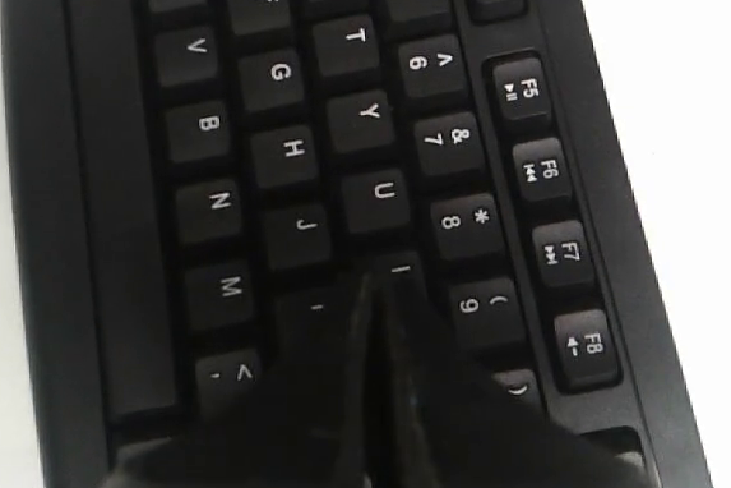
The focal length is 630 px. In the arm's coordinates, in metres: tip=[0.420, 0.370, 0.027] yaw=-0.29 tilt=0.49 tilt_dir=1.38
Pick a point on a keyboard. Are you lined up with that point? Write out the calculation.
Keyboard: at (255, 86)
Where the gripper would land: (377, 338)
Offset right in the picture ~ -0.030 m
Offset up in the picture ~ 0.057 m
Picture right, in the arm's axes = (cos(yaw), sin(yaw)) = (cos(-0.29), sin(-0.29)) = (0.958, -0.286)
Picture up, in the arm's axes = (-sin(yaw), cos(yaw)) = (0.286, 0.958)
Move = offset right * picture right + offset up * picture up = -0.030 * (0.958, -0.286) + 0.057 * (0.286, 0.958) = (-0.012, 0.063) m
New position = tip + move = (0.420, 0.370) + (-0.012, 0.063) = (0.408, 0.433) m
Distance to move = sqrt((-0.012)**2 + 0.063**2) = 0.064 m
Lined up (within 0.02 m)? 0.064 >= 0.02, so no
